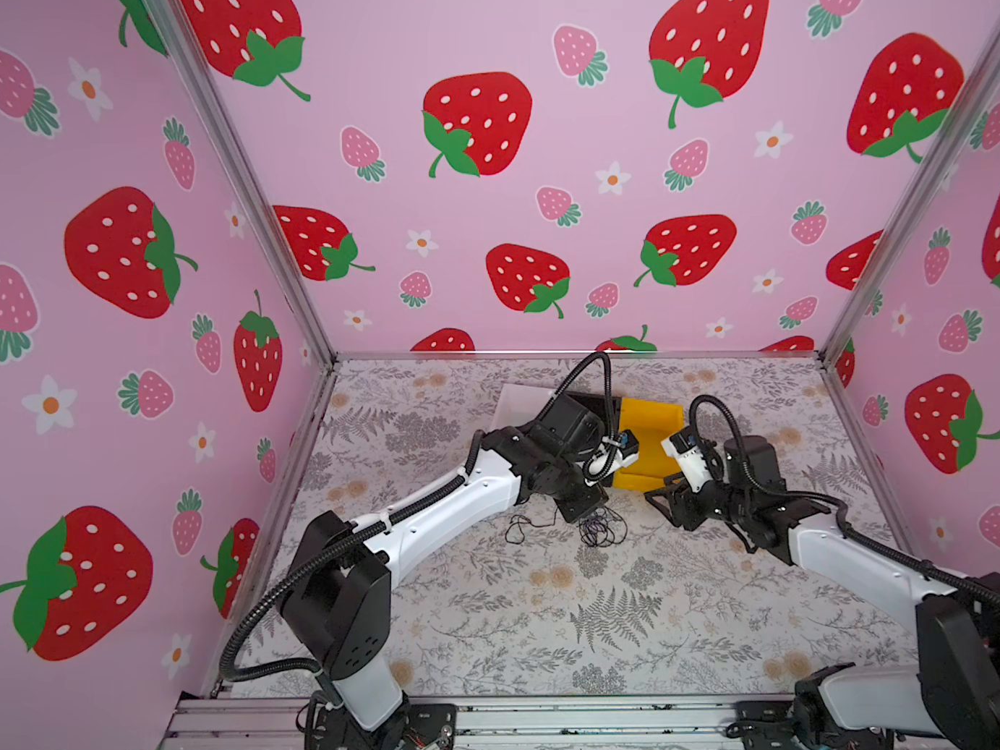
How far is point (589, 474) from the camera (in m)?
0.724
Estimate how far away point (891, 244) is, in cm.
101.9
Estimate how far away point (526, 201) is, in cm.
99.6
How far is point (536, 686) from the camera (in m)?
0.794
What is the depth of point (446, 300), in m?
1.156
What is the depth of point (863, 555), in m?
0.544
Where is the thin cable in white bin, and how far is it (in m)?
(514, 534), 0.953 m
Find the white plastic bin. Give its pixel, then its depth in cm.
(520, 401), 108.4 cm
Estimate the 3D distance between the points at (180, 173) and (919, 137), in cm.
119.4
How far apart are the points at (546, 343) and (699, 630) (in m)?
0.692
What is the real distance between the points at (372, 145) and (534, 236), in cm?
32.6
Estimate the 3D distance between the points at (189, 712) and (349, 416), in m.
0.563
